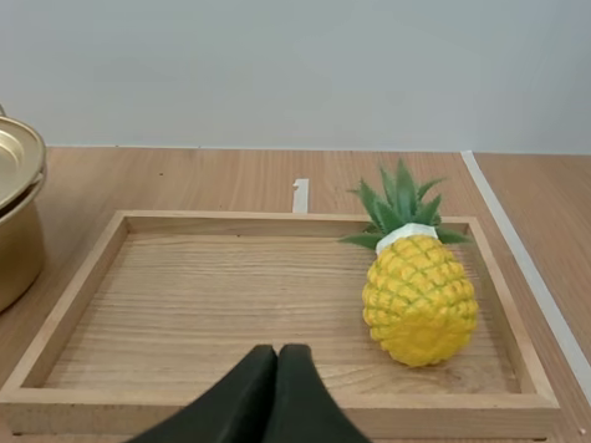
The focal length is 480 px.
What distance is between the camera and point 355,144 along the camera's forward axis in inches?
19.06

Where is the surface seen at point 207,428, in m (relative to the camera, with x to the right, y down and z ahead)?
(-0.013, 0.031, 0.071)

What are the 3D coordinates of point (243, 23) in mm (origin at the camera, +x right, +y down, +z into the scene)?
(-44, -171, 424)

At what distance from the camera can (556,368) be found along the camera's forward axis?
0.838ft

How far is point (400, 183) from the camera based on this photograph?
11.64 inches

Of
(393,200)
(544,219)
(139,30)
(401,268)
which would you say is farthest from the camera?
(139,30)

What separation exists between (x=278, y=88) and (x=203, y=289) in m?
0.23

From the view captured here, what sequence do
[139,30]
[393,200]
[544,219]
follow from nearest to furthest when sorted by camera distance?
[393,200], [544,219], [139,30]

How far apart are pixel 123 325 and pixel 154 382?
0.05m

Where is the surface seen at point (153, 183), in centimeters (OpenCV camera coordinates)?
(-12.5, -3.3, 43.9)

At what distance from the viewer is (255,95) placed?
1.512ft

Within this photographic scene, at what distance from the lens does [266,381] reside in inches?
3.71

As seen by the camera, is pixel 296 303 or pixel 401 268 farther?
pixel 296 303

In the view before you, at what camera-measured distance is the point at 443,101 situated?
45.3 centimetres

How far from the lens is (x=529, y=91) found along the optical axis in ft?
1.45

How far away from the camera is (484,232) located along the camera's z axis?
367 mm

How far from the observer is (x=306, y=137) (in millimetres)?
483

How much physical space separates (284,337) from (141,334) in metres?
0.08

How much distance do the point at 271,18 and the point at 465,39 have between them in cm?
17.1

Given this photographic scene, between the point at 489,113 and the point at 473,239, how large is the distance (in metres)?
0.19

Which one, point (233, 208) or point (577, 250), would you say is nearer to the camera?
point (577, 250)

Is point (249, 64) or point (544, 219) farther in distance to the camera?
point (249, 64)

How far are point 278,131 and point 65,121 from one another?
20.6cm
